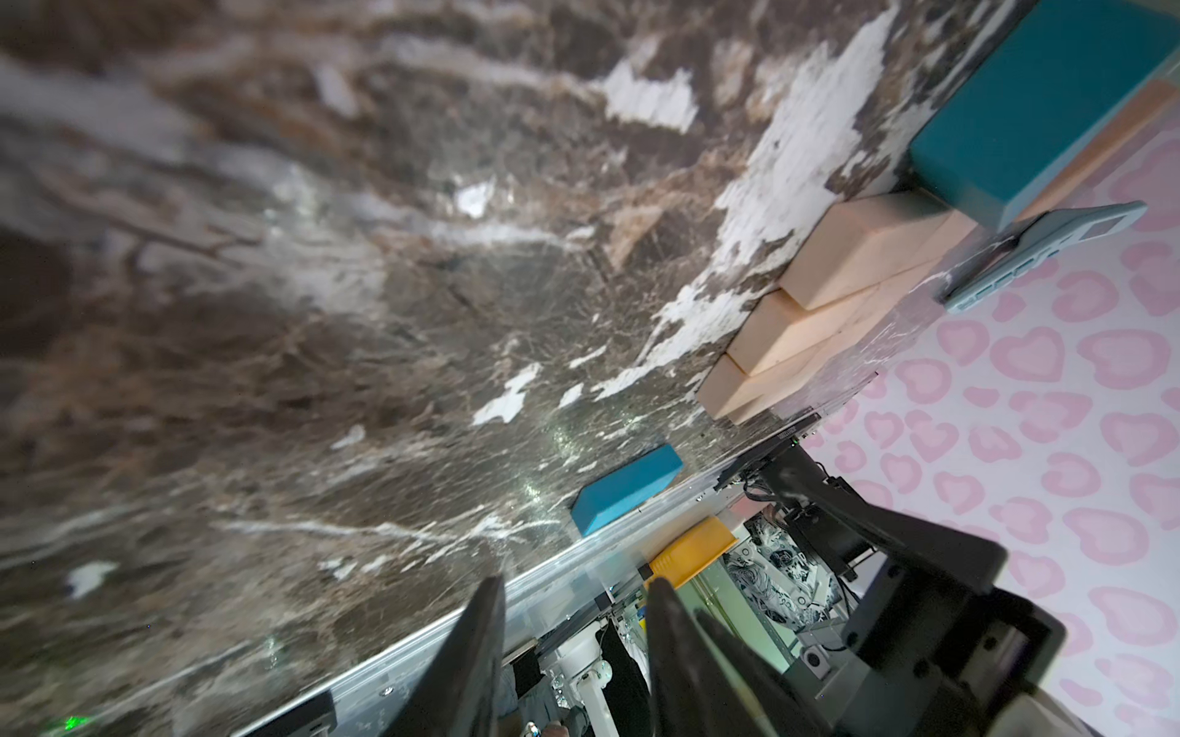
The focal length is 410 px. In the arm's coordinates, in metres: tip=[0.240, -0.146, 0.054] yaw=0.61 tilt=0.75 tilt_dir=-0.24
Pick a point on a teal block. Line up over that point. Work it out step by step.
Teal block: at (645, 477)
Where the gripper would land: (493, 438)
Offset right in the picture ≈ 0.064 m
Offset up in the picture ≈ -0.106 m
Picture right, in the arm's axes = (cos(yaw), sin(yaw)) = (cos(0.61), sin(0.61)) = (0.820, 0.573)
Picture up, in the arm's axes = (-sin(yaw), cos(yaw)) = (-0.573, 0.820)
Move = offset right * picture right + offset up * picture up = 0.064 * (0.820, 0.573) + (-0.106) * (-0.573, 0.820) = (0.113, -0.050) m
New position = tip + move = (0.240, -0.146) + (0.113, -0.050) = (0.353, -0.196) m
Length of the move = sqrt(0.113^2 + (-0.050)^2) = 0.124 m
Lined up before moving (within 0.02 m)? 0.124 >= 0.02, so no
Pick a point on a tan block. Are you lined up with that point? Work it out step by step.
Tan block: at (866, 241)
Where the gripper would land: (493, 438)
Offset right in the picture ≈ 0.119 m
Offset up in the picture ≈ 0.023 m
Picture right, in the arm's axes = (cos(yaw), sin(yaw)) = (cos(0.61), sin(0.61)) = (0.820, 0.573)
Picture up, in the arm's axes = (-sin(yaw), cos(yaw)) = (-0.573, 0.820)
Move = offset right * picture right + offset up * picture up = 0.119 * (0.820, 0.573) + 0.023 * (-0.573, 0.820) = (0.084, 0.087) m
New position = tip + move = (0.240, -0.146) + (0.084, 0.087) = (0.324, -0.059) m
Length of the move = sqrt(0.084^2 + 0.087^2) = 0.121 m
Lined up (within 0.02 m)? 0.121 >= 0.02, so no
